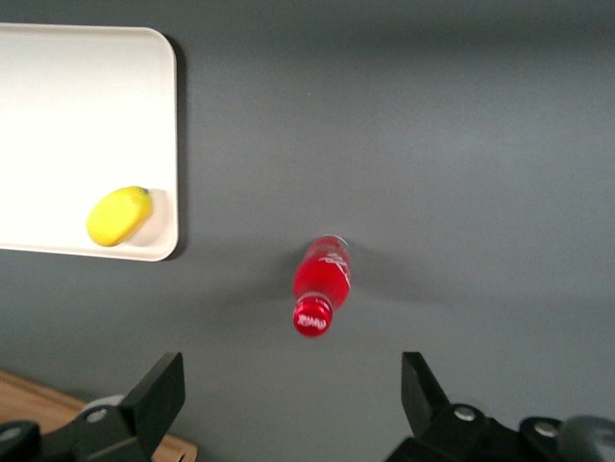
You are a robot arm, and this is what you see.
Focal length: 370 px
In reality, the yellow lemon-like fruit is 5.1 centimetres wide.
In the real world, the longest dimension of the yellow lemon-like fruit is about 8.2 centimetres.
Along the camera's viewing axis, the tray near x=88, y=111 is 43.8 centimetres out.
